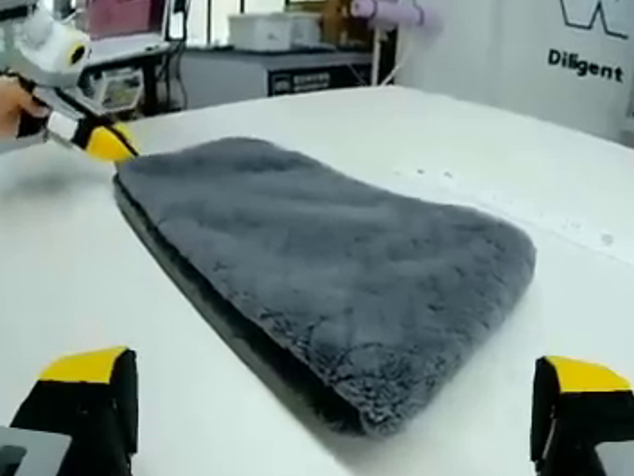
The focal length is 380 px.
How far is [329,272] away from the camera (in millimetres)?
206

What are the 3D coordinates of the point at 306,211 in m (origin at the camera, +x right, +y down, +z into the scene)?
(-0.008, -0.019, 0.269)

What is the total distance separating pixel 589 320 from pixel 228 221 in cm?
26.1

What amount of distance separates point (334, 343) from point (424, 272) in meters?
0.07

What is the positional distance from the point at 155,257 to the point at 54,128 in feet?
0.58

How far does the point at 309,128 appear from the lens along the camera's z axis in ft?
1.94

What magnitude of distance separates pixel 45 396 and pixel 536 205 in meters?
0.42

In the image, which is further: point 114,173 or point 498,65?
point 498,65

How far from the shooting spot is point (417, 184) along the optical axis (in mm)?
404

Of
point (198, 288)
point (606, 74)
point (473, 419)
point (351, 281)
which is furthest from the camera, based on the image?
point (606, 74)

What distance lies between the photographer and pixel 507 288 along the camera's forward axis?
0.20 m

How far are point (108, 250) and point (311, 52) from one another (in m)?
2.38

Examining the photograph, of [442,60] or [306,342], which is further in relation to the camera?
[442,60]

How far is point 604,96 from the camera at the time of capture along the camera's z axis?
176.8 centimetres

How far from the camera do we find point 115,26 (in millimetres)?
699

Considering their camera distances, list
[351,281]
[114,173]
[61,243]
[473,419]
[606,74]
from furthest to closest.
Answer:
[606,74], [114,173], [61,243], [351,281], [473,419]

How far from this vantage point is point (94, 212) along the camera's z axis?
32.3cm

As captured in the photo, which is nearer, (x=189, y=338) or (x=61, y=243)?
(x=189, y=338)

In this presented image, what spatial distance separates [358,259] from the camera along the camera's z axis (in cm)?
21.7

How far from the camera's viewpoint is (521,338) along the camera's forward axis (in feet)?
0.66

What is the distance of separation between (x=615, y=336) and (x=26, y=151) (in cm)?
76.2

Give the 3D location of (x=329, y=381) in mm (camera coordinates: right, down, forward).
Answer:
(5, 58, 146)

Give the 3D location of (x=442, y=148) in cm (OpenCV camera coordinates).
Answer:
(18.5, -12.9, 52.5)
